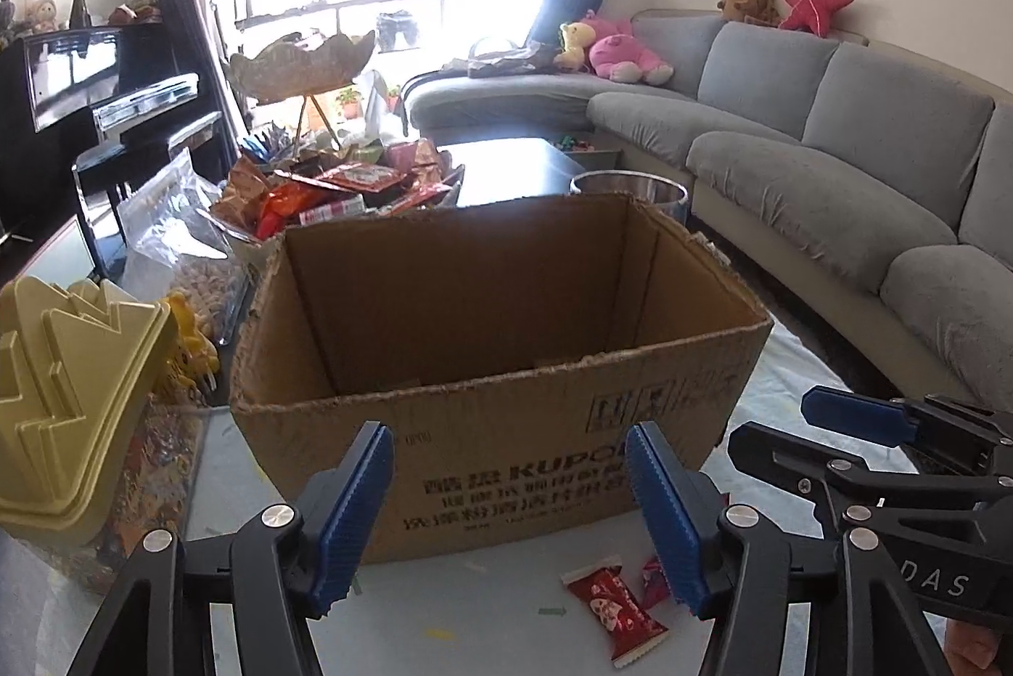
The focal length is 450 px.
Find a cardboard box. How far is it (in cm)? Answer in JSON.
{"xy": [508, 336], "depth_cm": 33.2}
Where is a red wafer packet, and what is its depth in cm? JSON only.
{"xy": [596, 585], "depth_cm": 20.5}
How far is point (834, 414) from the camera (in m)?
0.154
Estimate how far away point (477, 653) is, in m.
0.187
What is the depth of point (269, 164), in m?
0.684
